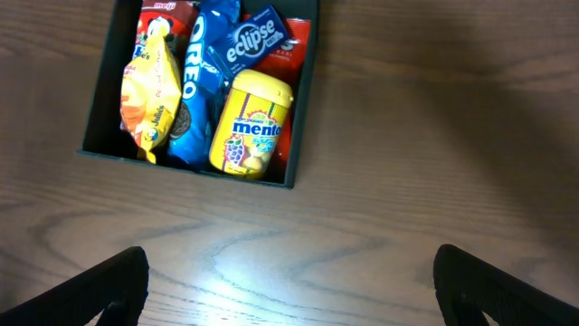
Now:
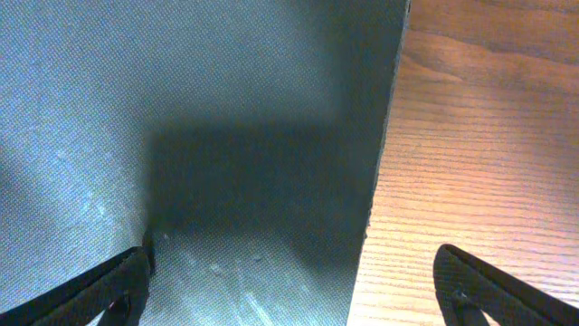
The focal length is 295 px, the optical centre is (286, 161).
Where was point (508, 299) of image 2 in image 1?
on the gripper
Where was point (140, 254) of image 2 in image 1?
on the gripper
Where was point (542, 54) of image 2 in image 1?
[419, 66]
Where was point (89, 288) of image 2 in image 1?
on the gripper
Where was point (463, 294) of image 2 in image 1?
on the gripper
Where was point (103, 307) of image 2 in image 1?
on the gripper
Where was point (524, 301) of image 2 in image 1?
on the gripper
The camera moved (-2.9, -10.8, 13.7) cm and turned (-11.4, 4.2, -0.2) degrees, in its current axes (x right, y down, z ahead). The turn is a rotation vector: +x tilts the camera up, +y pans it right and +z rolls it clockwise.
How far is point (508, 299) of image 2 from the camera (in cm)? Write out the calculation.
Match in image 1: it moves with the camera, so can't triangulate
Depth ≈ 6.2 cm
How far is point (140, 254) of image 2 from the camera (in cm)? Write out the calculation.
Match in image 1: it moves with the camera, so can't triangulate
Depth ≈ 9.3 cm
